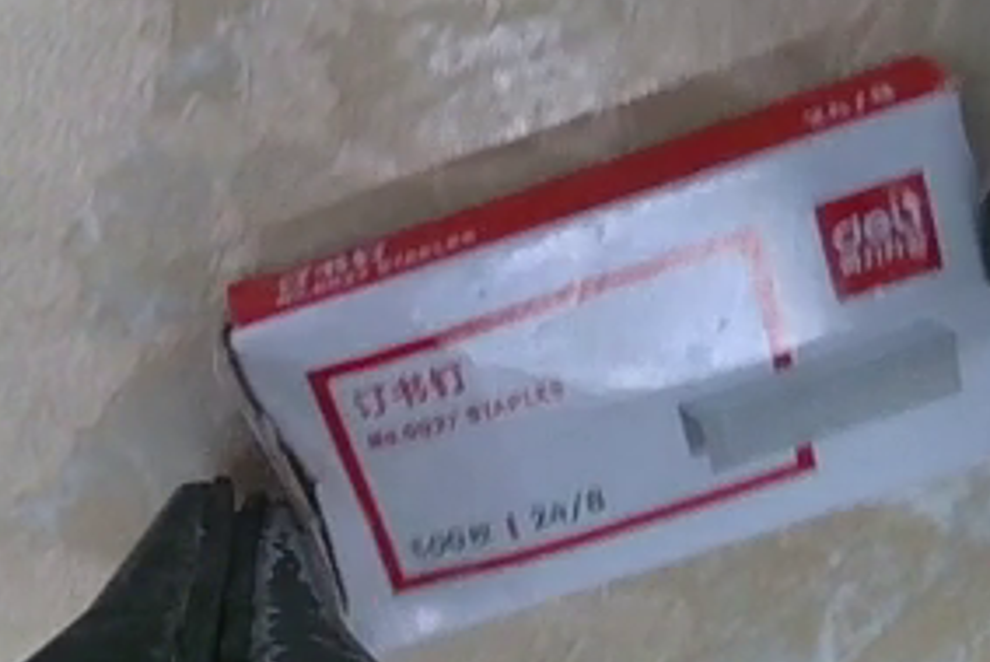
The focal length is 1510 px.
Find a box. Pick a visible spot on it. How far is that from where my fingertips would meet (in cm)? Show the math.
Where the fingertips would meet: at (236, 519), depth ≈ 14.8 cm
Box: at (680, 348), depth ≈ 13.8 cm
Forward = object depth - fingertip depth = 13.8 - 14.8 = -1.0 cm
Right of the fingertips ≈ 4.1 cm
Down from the fingertips ≈ -1.7 cm
Total distance = sqrt(forward^2 + right^2 + down^2) = sqrt((-1.0)^2 + 4.1^2 + (-1.7)^2) = 4.5 cm
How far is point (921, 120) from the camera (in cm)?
13.2
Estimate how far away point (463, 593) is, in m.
0.15
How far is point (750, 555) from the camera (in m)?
0.16
